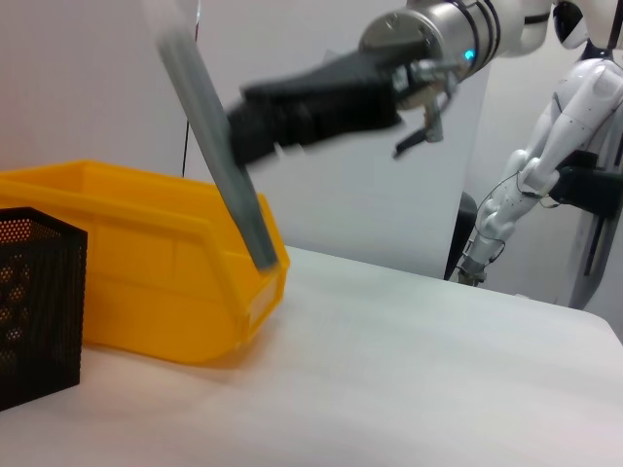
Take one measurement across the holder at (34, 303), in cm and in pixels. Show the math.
True size: about 12.2 cm
Opposite edges: (43, 214), (43, 396)
Apparent size = 396 - 214 = 182 px
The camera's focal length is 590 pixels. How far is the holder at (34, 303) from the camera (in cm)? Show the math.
Depth = focal length * true size / apparent size = 590 * 12.2 / 182 = 39.5 cm
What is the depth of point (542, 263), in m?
2.354
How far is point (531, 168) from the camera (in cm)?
179.4
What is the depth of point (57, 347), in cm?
39.0
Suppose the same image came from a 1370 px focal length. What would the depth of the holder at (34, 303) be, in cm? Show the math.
Depth = focal length * true size / apparent size = 1370 * 12.2 / 182 = 91.8 cm
